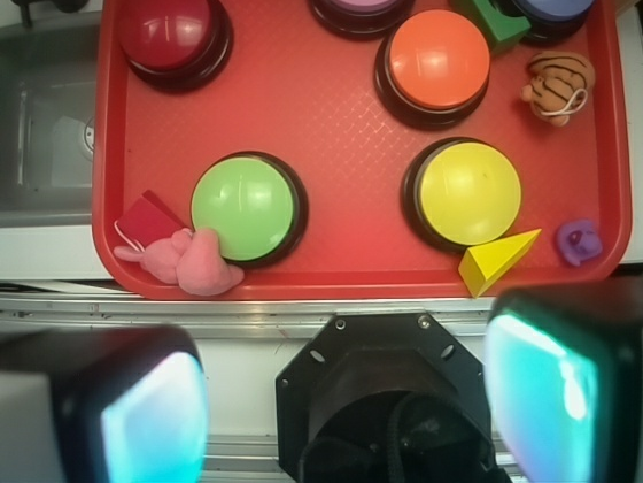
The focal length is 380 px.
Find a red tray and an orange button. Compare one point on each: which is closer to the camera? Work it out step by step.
Red tray: at (345, 266), depth ≈ 29.5 cm
Orange button: at (438, 59), depth ≈ 26.4 cm
Compare the depths: 26.4 < 29.5
Closer: orange button
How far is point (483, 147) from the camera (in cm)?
26.6
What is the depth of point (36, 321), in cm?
29.5
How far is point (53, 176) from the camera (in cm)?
30.0
